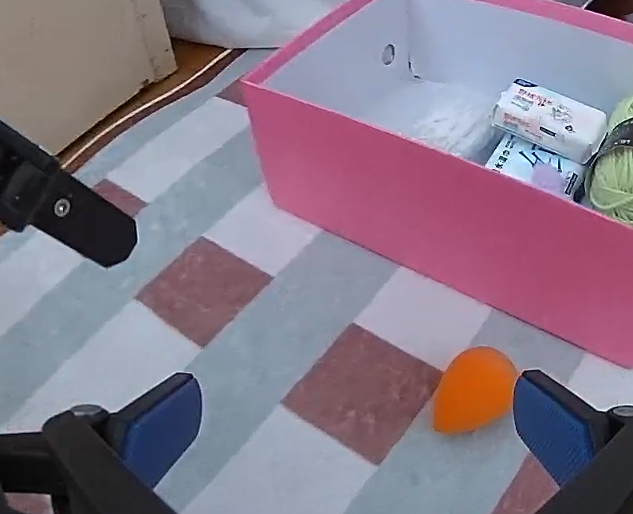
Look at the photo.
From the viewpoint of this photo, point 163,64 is 0.59 m away.
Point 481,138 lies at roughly 0.43 m from the camera.
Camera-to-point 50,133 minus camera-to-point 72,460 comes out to 0.44 m.
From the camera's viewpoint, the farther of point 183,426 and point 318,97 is point 318,97.
